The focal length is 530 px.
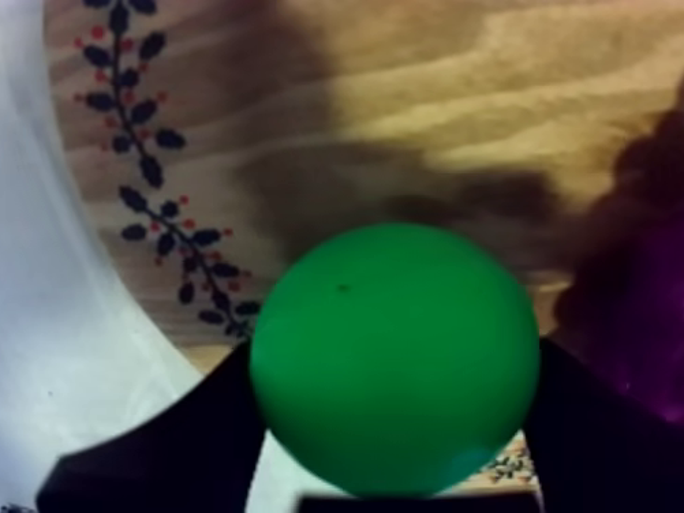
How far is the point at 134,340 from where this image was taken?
184 millimetres

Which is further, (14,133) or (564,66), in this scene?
(14,133)

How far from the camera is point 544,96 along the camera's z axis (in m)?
0.115

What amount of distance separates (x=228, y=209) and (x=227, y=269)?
0.066 ft

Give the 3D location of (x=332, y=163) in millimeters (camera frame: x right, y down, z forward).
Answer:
(-3, -23, 131)

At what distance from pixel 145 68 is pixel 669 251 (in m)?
0.135

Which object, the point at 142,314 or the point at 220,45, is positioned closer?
the point at 220,45

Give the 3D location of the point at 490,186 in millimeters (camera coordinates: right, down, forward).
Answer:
(38, -18, 130)

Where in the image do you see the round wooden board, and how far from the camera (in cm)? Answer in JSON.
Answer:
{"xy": [474, 82], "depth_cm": 11.6}

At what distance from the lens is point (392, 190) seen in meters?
0.133

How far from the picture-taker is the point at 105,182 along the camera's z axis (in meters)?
0.141

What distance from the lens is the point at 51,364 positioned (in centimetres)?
19.8

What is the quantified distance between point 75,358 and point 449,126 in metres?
0.169

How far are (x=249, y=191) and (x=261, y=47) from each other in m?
0.039

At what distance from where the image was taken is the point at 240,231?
14.5 centimetres

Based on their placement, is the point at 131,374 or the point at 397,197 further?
the point at 131,374

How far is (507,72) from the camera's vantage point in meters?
0.114

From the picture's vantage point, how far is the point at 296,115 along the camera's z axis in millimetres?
126

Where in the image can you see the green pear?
[392,355]
